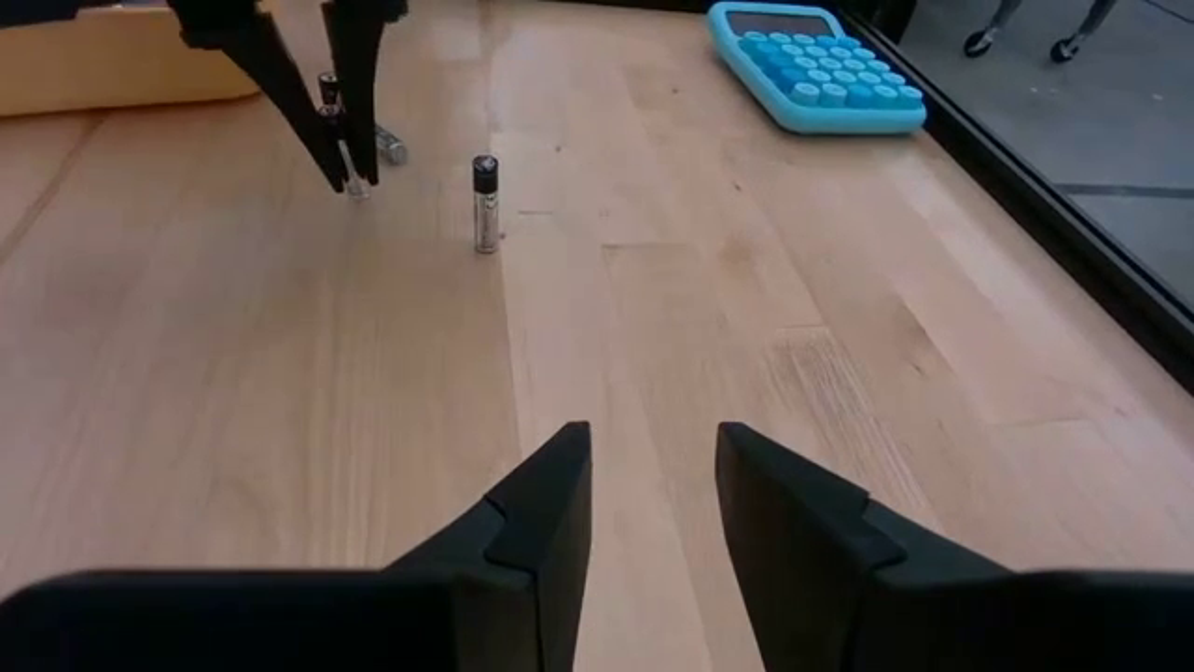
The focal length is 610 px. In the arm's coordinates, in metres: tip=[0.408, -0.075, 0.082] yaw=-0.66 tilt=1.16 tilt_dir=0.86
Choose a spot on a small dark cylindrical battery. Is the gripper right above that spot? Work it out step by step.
Small dark cylindrical battery: at (487, 226)
Spot straight below the gripper: (601, 623)
Error right in the image: about -0.051 m
Error up in the image: about 0.154 m
Image right, in the arm's axes = (cos(yaw), sin(yaw)) = (cos(-0.66), sin(-0.66)) = (0.790, -0.613)
Image up, in the arm's axes = (-sin(yaw), cos(yaw)) = (0.613, 0.790)
Move = error right * image right + error up * image up = -0.051 * (0.790, -0.613) + 0.154 * (0.613, 0.790) = (0.054, 0.153) m
Goal = tip + move = (0.408, -0.075) + (0.054, 0.153) = (0.462, 0.078) m
Distance to move = sqrt(0.054^2 + 0.153^2) = 0.162 m
Lined up (within 0.02 m)? 0.162 >= 0.02, so no
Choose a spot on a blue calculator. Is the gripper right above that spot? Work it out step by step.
Blue calculator: at (827, 90)
Spot straight below the gripper: (601, 623)
Error right in the image: about 0.136 m
Error up in the image: about 0.306 m
Image right, in the arm's axes = (cos(yaw), sin(yaw)) = (cos(-0.66), sin(-0.66)) = (0.790, -0.613)
Image up, in the arm's axes = (-sin(yaw), cos(yaw)) = (0.613, 0.790)
Move = error right * image right + error up * image up = 0.136 * (0.790, -0.613) + 0.306 * (0.613, 0.790) = (0.295, 0.158) m
Goal = tip + move = (0.408, -0.075) + (0.295, 0.158) = (0.703, 0.083) m
Distance to move = sqrt(0.295^2 + 0.158^2) = 0.335 m
Lined up (within 0.02 m)? 0.335 >= 0.02, so no
